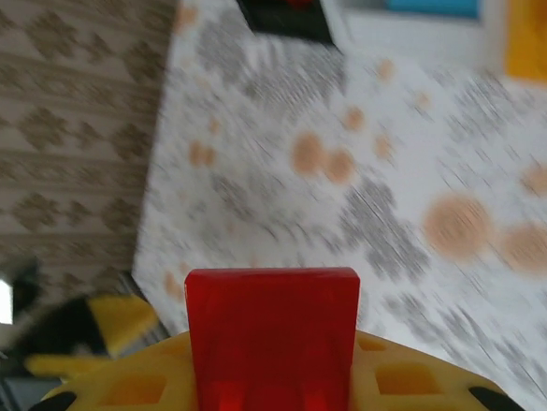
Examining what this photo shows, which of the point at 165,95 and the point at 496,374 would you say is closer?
the point at 496,374

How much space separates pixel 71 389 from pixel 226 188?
378 mm

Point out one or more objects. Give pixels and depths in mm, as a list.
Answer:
- red lego (270, 331): 68 mm

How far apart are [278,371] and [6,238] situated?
0.685 m

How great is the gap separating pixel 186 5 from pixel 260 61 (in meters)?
0.234

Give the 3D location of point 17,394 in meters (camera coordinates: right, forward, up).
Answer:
(-0.164, 0.226, -0.120)

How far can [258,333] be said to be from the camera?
0.068 metres

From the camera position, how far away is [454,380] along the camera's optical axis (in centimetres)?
6.5

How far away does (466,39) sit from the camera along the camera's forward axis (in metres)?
0.187

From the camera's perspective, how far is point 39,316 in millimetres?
297

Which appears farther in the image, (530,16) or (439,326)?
(439,326)

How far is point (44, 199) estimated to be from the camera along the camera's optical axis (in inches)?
23.90

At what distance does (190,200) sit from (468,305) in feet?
1.227

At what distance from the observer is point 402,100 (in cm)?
26.3

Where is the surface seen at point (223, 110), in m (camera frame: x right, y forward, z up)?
(-0.062, 0.449, 0.116)

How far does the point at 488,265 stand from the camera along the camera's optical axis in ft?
0.708

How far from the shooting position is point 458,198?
0.231 m

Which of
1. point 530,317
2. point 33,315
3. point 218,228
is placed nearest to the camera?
point 530,317
